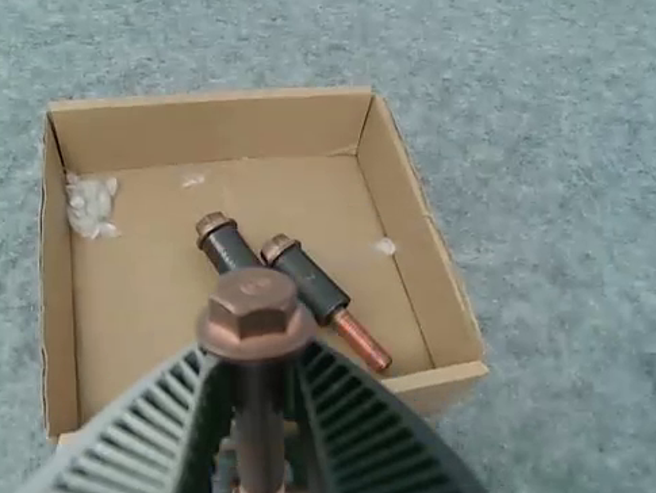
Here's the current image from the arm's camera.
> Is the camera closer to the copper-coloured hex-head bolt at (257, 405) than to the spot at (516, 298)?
yes
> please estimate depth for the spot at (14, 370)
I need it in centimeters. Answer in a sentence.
The distance between the lens and the spot at (14, 370) is 22.8 centimeters.
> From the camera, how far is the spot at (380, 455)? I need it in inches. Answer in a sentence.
The spot at (380, 455) has a depth from the camera of 3.5 inches.
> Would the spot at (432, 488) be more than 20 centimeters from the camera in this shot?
no
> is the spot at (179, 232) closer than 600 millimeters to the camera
yes
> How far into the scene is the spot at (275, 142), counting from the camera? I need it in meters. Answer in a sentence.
The depth of the spot at (275, 142) is 0.295 meters.
